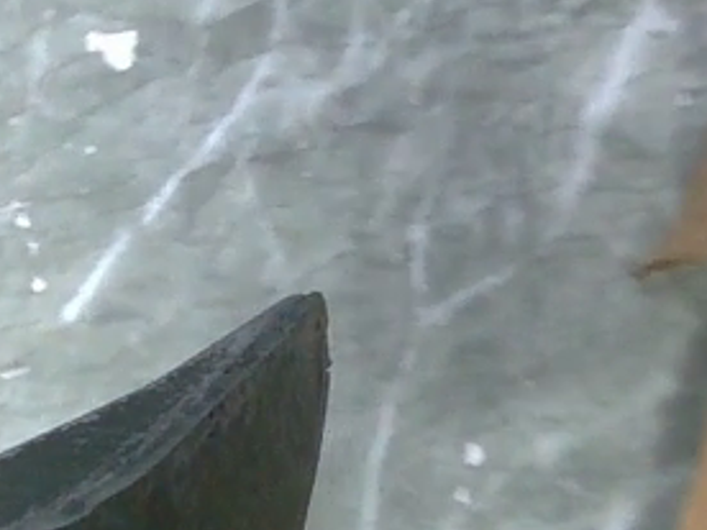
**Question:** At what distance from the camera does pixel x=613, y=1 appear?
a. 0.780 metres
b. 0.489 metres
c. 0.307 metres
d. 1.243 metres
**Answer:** c. 0.307 metres

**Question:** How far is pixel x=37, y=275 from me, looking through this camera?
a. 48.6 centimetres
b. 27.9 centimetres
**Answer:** b. 27.9 centimetres

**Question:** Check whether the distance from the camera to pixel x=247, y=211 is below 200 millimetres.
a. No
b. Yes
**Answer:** a. No

